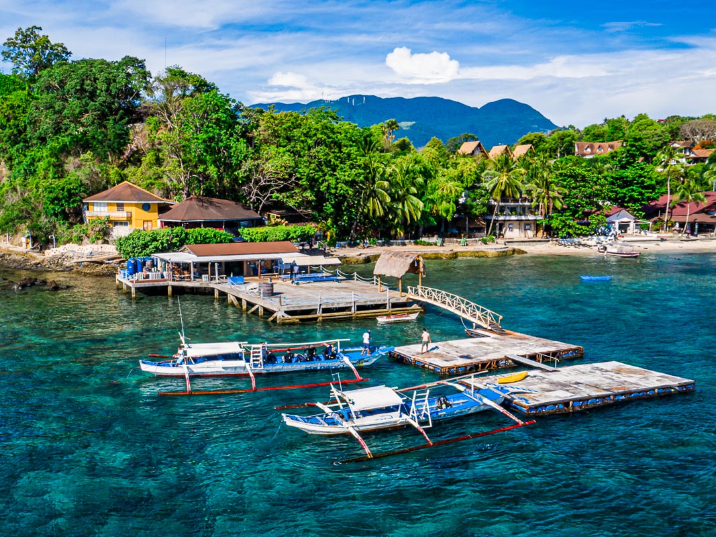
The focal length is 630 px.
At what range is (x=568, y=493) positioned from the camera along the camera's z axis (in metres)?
24.2

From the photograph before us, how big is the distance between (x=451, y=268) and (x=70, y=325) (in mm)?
46159

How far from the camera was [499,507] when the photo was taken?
2303 centimetres

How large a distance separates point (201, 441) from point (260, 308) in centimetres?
2430

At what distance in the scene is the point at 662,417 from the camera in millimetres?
31288

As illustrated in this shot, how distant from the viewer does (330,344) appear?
1586 inches

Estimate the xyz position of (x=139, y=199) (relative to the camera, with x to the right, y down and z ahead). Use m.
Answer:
(-27.54, -8.76, 79.08)

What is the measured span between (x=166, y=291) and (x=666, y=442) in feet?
154

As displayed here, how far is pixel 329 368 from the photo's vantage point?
38.2 m

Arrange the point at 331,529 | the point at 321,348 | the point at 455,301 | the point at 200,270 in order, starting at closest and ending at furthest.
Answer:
the point at 331,529
the point at 321,348
the point at 455,301
the point at 200,270

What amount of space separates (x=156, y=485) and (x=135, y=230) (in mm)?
53246

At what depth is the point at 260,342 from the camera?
1701 inches

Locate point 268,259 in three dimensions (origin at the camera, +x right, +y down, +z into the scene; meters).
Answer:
(-8.85, -0.88, 61.91)

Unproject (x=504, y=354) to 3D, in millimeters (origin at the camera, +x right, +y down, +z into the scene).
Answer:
(9034, 5311, 39061)

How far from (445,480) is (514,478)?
2767mm

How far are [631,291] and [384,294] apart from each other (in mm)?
26568

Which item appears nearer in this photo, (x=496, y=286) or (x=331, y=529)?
(x=331, y=529)

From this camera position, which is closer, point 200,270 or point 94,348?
point 94,348

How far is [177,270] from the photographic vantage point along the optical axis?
6189 centimetres

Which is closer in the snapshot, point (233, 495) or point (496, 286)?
point (233, 495)

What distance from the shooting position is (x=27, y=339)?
43.6 meters

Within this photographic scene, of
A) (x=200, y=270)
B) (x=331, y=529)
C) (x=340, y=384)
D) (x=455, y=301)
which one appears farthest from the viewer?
(x=200, y=270)

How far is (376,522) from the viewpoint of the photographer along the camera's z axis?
71.8 feet
